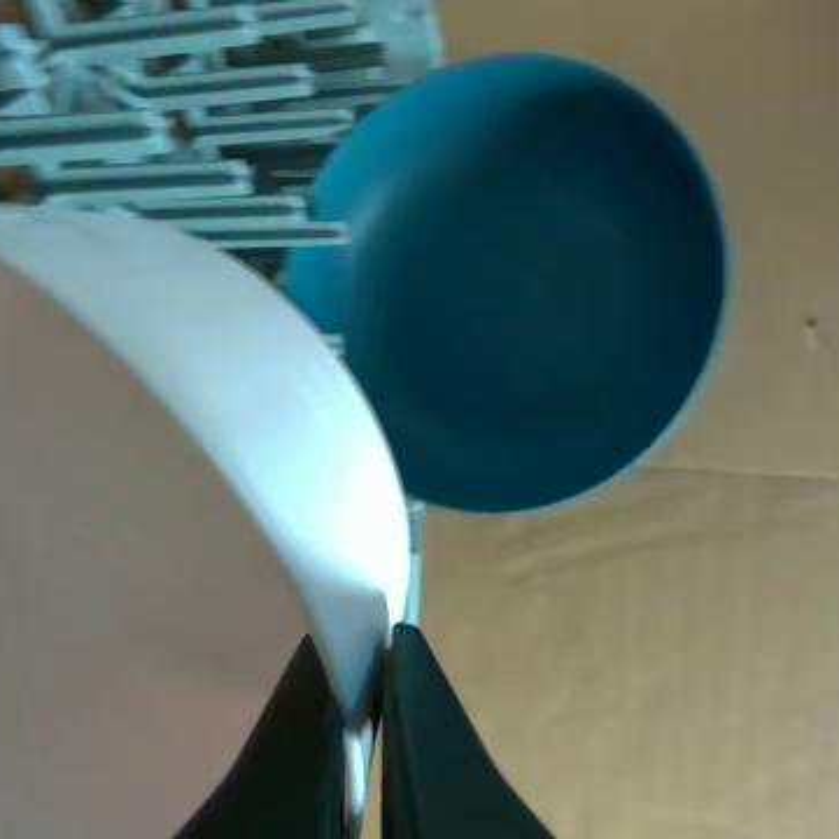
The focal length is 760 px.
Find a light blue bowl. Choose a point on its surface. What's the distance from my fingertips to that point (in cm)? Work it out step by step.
Where the fingertips would meet: at (343, 693), depth ~ 9.5 cm
Light blue bowl: at (520, 292), depth ~ 37.1 cm
Ahead = object depth - fingertip depth = 37.1 - 9.5 = 27.6 cm
Right of the fingertips ~ 8.6 cm
Down from the fingertips ~ -9.5 cm
Straight-line distance = sqrt(ahead**2 + right**2 + down**2) = sqrt(27.6**2 + 8.6**2 + (-9.5)**2) = 30.4 cm
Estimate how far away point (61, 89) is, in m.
0.284
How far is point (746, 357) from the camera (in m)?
0.579
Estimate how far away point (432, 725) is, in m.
0.067
